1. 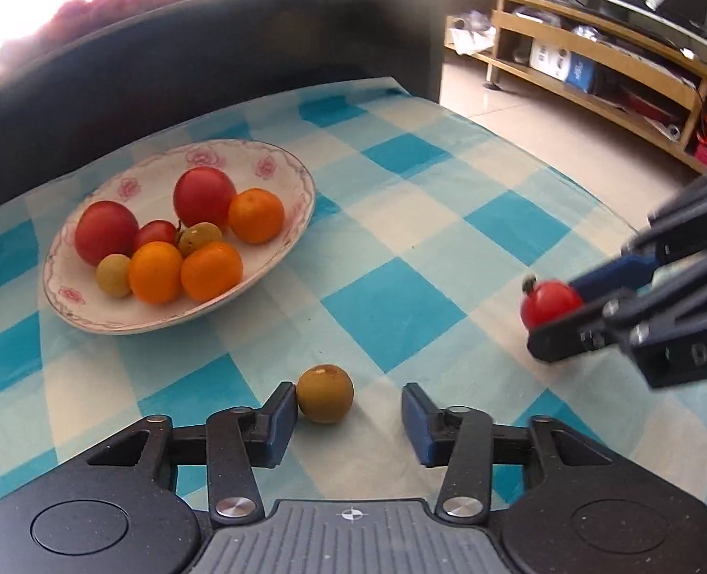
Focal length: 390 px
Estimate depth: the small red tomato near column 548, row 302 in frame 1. about 5.9 inches
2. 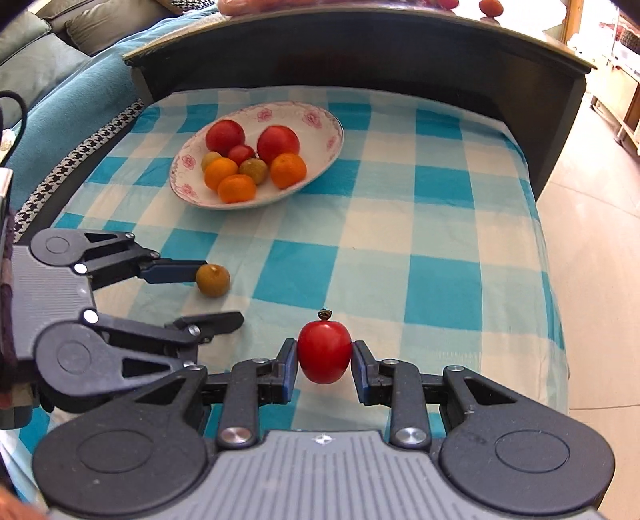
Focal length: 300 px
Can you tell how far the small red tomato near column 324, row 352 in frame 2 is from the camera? about 5.3 inches
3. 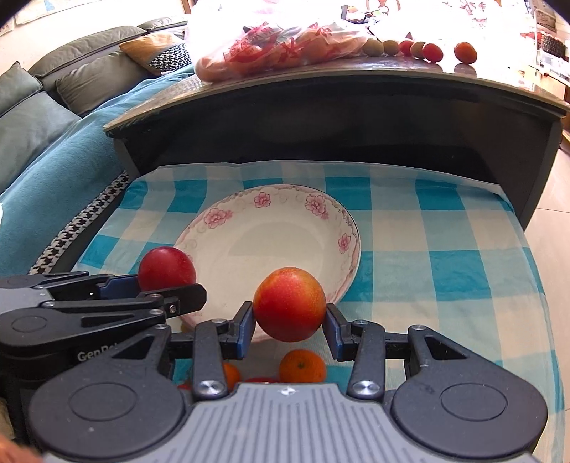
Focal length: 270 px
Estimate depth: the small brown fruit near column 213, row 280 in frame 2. about 8.3 inches
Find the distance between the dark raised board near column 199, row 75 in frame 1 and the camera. about 11.2 inches
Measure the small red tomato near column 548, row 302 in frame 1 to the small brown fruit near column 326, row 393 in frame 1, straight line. about 3.9 inches
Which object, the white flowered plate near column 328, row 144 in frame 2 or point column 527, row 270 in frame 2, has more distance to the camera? the white flowered plate near column 328, row 144 in frame 2
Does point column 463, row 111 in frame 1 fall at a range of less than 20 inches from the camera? no
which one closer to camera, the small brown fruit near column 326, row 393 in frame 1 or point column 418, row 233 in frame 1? the small brown fruit near column 326, row 393 in frame 1
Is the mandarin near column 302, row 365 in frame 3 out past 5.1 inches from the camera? yes
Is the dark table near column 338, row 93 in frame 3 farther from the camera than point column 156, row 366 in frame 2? yes
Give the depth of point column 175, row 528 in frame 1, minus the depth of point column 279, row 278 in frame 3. -3.1 inches
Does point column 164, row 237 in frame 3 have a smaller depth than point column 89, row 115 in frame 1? no
